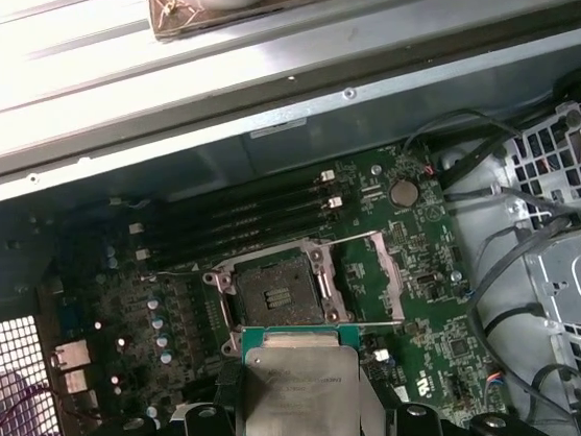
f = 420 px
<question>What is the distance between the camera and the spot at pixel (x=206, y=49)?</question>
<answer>351mm</answer>
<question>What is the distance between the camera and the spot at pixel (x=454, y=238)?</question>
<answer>320mm</answer>
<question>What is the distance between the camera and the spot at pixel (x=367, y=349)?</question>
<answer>305mm</answer>
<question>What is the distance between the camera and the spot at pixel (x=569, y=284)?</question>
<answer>236mm</answer>
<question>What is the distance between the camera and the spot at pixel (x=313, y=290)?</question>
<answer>311mm</answer>
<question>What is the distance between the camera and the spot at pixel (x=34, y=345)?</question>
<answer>269mm</answer>
